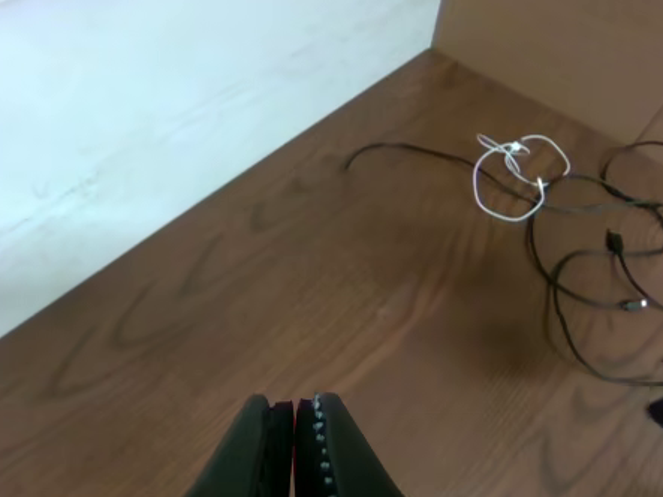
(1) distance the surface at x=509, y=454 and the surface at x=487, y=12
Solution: Around 72.3 cm
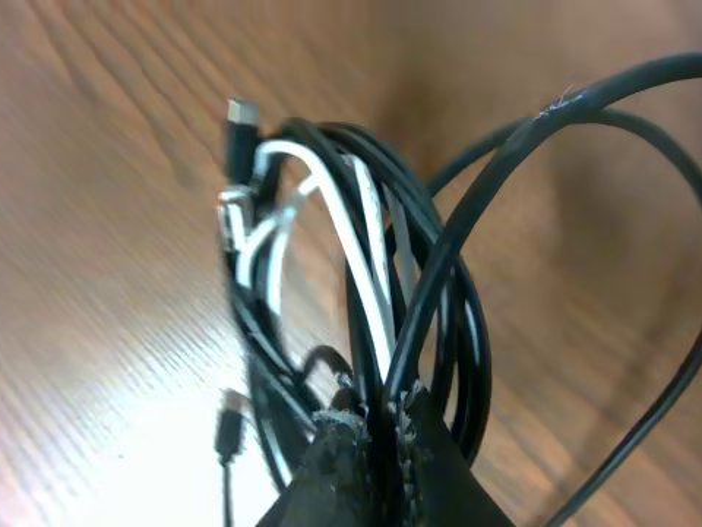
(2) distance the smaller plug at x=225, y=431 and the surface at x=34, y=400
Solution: Around 11.0 cm
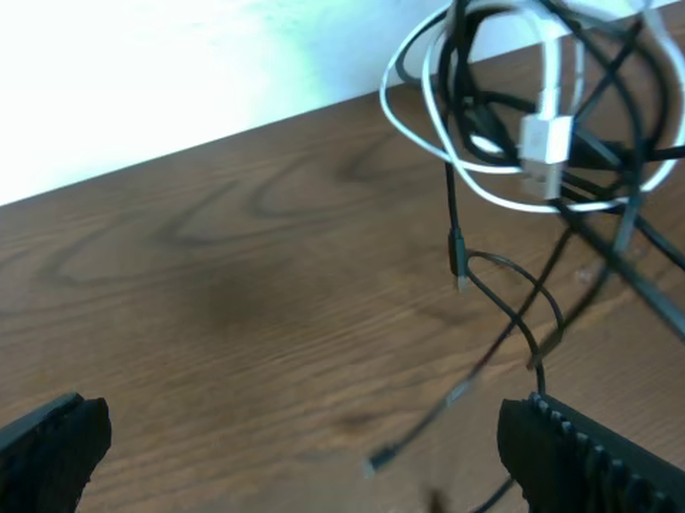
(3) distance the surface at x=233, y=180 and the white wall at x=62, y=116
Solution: Around 17.0 cm
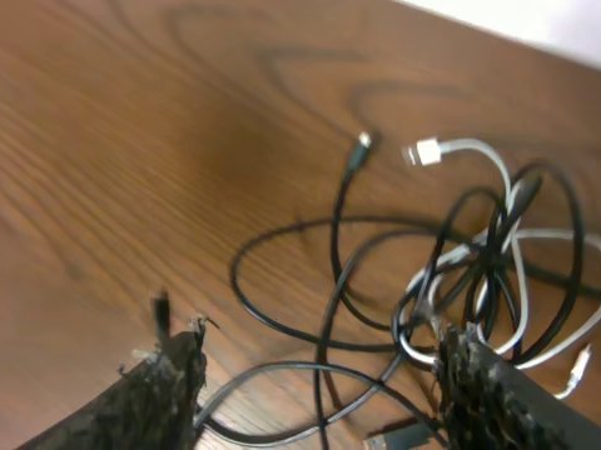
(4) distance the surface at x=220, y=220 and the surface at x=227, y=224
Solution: Around 0.7 cm
